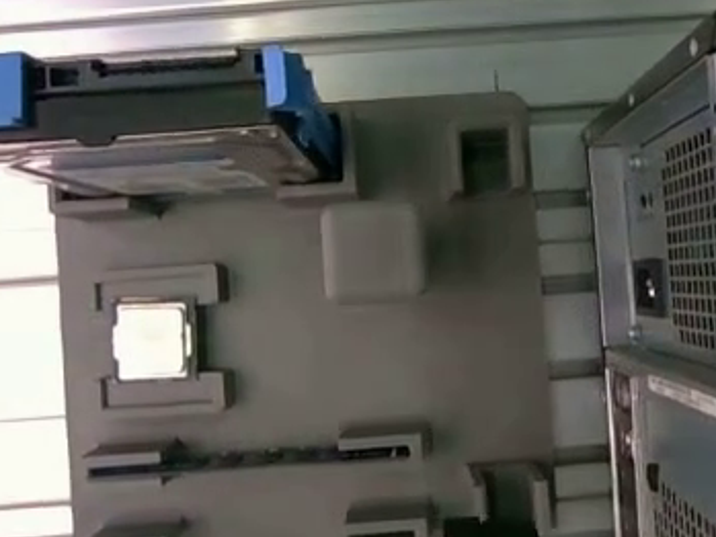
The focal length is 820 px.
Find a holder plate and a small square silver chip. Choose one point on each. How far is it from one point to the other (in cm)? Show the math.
Holder plate: pixel (296, 359), depth ~ 36.7 cm
Small square silver chip: pixel (156, 341), depth ~ 35.4 cm
Difference in the image plane ~ 6.0 cm
Depth difference = 36.7 - 35.4 = 1.3 cm
Total distance = sqrt(difference in the image plane**2 + depth difference**2) = sqrt(6.0**2 + 1.3**2) = 6.1 cm
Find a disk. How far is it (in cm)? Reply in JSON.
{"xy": [120, 130], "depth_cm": 22.3}
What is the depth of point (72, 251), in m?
0.367
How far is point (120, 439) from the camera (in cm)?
36.2
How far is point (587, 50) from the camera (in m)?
0.384
